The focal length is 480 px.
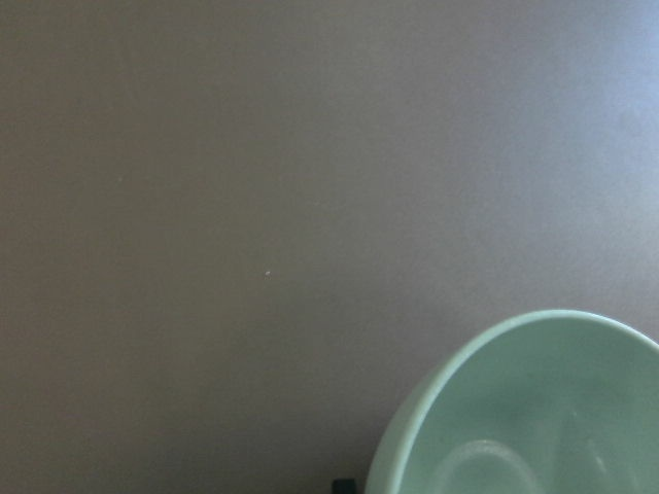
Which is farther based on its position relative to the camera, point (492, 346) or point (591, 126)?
point (591, 126)

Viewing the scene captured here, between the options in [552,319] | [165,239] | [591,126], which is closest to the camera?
[552,319]

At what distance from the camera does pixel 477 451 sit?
0.20 meters

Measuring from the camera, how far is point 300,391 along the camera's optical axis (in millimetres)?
200

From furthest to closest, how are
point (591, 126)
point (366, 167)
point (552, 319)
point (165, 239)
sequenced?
point (591, 126) → point (366, 167) → point (165, 239) → point (552, 319)

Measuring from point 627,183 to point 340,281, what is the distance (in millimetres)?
208

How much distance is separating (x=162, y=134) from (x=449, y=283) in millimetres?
153

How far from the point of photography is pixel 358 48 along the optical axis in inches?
10.42

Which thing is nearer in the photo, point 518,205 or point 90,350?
point 90,350

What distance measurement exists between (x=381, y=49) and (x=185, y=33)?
106mm

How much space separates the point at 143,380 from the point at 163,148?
0.10 metres

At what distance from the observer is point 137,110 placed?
214 mm

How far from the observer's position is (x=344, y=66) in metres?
0.26

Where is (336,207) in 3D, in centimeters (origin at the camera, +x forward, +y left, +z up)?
(23.1, -0.3, 2.1)

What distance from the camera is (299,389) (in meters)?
0.20

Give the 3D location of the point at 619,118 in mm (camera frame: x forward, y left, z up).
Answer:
(318, -193, 87)

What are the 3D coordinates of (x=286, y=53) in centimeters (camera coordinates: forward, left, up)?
(24.9, 2.2, 10.2)

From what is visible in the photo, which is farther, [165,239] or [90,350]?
[165,239]

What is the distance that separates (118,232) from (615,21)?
371mm

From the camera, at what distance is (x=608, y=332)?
177mm

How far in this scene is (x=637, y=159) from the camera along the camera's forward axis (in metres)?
0.31

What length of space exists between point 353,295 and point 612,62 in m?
0.27

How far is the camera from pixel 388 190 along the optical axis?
243mm
